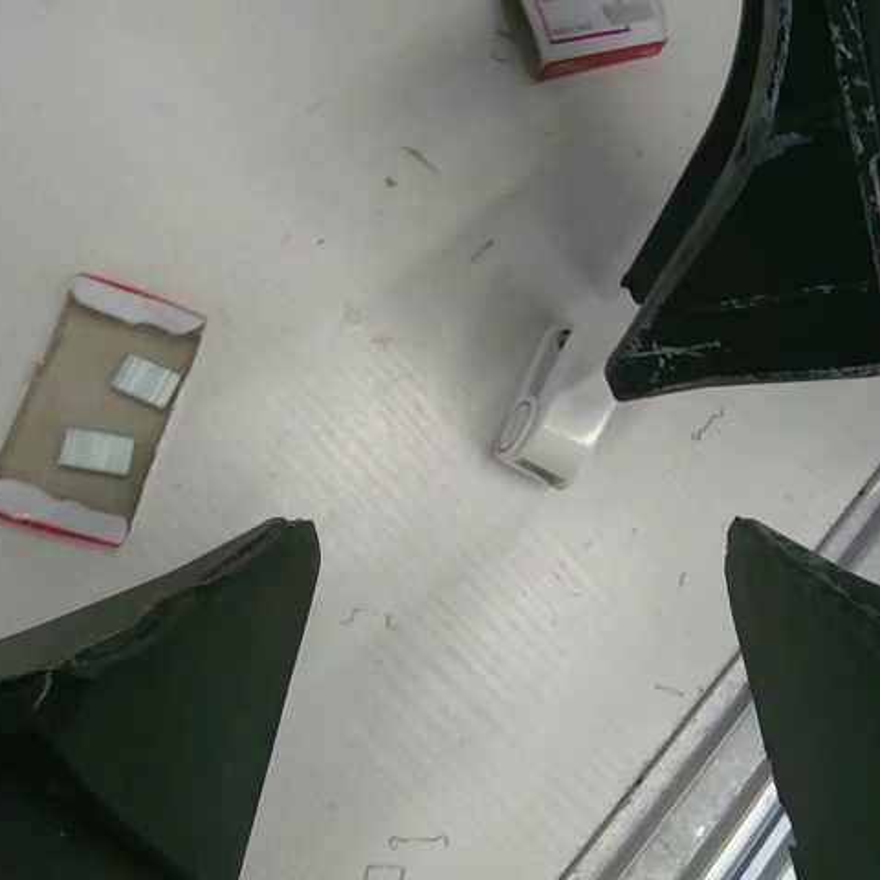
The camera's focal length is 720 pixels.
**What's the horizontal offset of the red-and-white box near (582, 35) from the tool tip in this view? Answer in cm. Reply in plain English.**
The side offset from the fingertips to the red-and-white box near (582, 35) works out to 2.4 cm to the right.

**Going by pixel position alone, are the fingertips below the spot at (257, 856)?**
No.

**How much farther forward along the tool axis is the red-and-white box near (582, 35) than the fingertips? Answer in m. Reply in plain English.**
The forward offset of the red-and-white box near (582, 35) from the gripper's fingertips along the gripper's axis is 0.230 m.

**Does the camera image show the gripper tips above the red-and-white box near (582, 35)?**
No.

